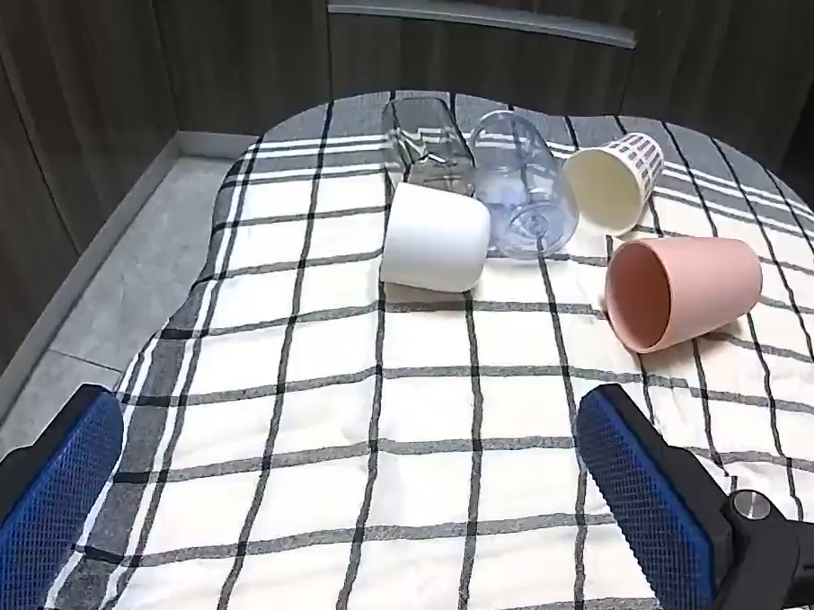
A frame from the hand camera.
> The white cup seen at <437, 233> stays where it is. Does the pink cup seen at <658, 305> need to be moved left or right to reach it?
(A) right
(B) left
(B) left
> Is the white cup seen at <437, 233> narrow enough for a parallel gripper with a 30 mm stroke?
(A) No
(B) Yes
(A) No
